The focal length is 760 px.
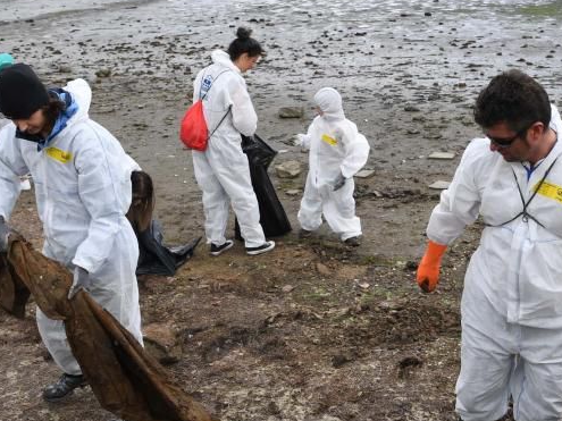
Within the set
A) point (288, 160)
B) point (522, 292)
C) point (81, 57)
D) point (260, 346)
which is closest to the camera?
point (522, 292)

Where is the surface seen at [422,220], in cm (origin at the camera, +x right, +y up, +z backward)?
(137, -10, -723)

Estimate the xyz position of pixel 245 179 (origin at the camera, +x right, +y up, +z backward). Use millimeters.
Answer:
(-287, 253, -6494)

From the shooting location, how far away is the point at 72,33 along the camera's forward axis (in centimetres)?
2055

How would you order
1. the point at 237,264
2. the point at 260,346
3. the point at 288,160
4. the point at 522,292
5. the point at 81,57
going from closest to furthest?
the point at 522,292
the point at 260,346
the point at 237,264
the point at 288,160
the point at 81,57

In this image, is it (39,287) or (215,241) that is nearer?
(39,287)

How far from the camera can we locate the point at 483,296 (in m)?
3.08

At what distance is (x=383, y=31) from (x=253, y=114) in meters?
13.4

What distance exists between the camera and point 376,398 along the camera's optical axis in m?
4.29

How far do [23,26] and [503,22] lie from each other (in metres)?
13.1

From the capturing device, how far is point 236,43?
6.17 metres

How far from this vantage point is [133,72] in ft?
48.8

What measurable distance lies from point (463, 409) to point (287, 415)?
4.00 feet

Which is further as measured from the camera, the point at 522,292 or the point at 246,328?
the point at 246,328

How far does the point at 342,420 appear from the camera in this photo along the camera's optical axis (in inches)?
162

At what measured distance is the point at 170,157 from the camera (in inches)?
373

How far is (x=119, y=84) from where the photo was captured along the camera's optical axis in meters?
13.8

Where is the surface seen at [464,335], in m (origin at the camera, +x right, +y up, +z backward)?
(0.80, -0.54, -3.21)

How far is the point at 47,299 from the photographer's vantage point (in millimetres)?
3690

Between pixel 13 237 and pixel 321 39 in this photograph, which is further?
pixel 321 39

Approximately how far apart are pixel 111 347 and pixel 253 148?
3.19 metres

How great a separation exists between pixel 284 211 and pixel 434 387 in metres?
2.97

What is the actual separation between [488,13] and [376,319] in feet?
58.5
